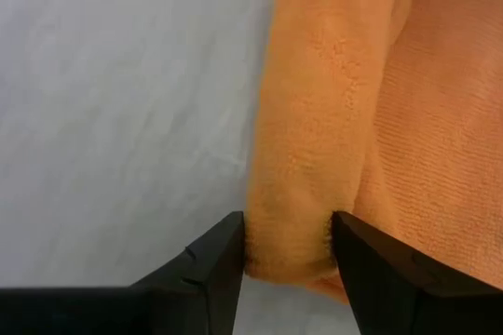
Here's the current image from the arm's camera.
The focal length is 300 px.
For alignment with the flat cloth at (x=466, y=140), how much vertical motion in the tool frame does the gripper need (centimeters)? Answer: That's 2.2 cm up, gripper frame.
Is the gripper currently to the right of the flat cloth at (x=466, y=140), so that it must move left? Answer: No
